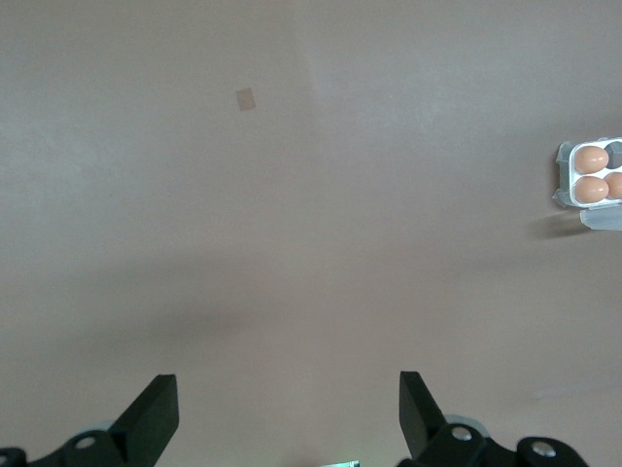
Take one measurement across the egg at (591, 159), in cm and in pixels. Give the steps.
Real size: about 3.9 cm
Edges: (591, 146), (591, 172)
Size in pixels = 172 - 146 = 26 px
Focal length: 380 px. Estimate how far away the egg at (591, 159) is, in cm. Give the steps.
Depth = focal length * real size / size in pixels = 380 * 3.9 / 26 = 57.0 cm
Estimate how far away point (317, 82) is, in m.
0.560
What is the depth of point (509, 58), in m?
0.569
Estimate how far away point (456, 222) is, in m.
0.607
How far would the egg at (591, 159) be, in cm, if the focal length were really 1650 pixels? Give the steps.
Depth = focal length * real size / size in pixels = 1650 * 3.9 / 26 = 247.5 cm
